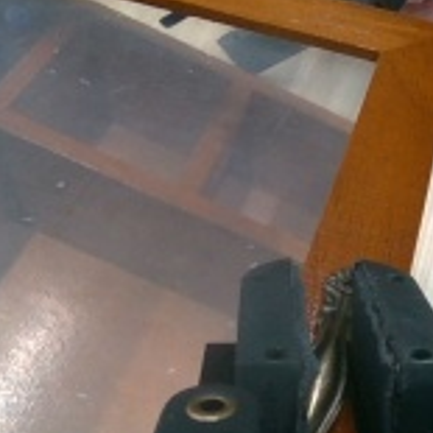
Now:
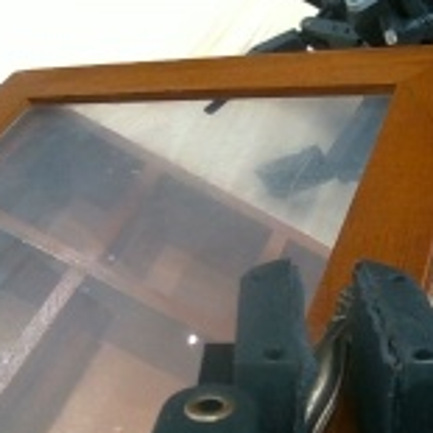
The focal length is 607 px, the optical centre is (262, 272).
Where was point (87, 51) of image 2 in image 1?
out of view
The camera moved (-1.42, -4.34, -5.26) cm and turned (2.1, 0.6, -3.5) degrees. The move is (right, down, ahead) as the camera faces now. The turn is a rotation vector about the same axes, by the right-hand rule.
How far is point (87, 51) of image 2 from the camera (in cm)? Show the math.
Match in image 1: out of view, so can't triangulate
Depth by eye: about 37.8 cm
